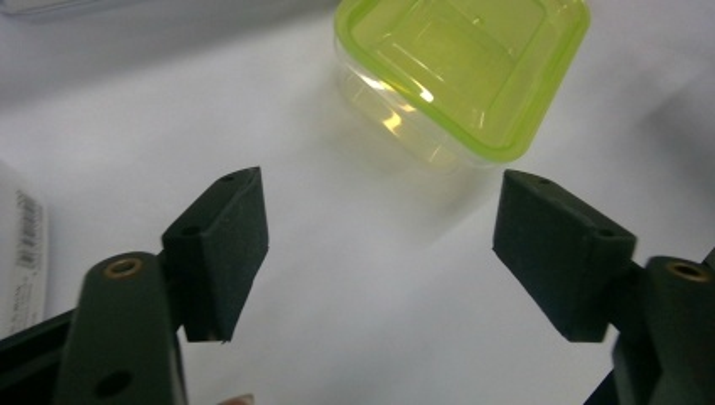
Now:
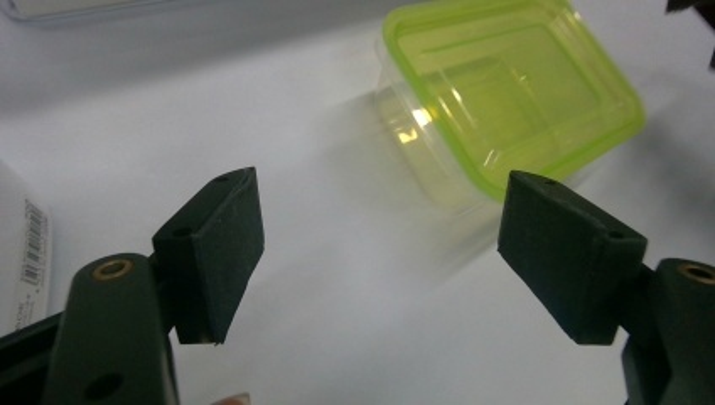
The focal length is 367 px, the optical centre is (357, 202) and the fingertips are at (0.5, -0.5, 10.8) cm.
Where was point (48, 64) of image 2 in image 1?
[37, 58]
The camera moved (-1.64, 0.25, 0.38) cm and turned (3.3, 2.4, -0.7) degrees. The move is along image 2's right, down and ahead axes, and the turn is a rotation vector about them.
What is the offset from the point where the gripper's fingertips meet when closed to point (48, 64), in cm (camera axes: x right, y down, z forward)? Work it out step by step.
In image 1: (37, 58)
Lens distortion: small
Corrected for the turn = (37, 58) rotated by (-3.3, -2.4, 0.7) degrees = (18, 73)
Disparity in x = 18 - 48 = -30 px
Pixels from centre = 18 - 357 = -339 px
Depth = (focal length × move right - pixels from centre × move ahead) / disparity = (367 × (-1.64) - (-339) × 0.38) / (-30) = (-601.88 - (-128.82)) / (-30) = -473.06 / (-30) = 15.8 cm
Right of the camera ≈ -13.5 cm
Down from the camera ≈ -6.0 cm
From the fingertips = (right, down, depth) - fingertips = (-13.5, -6.0, 15.8) - (0.5, -0.5, 10.8) = (-14.0, -5.5, 5.0) cm
Is that point where the fingertips would close? no
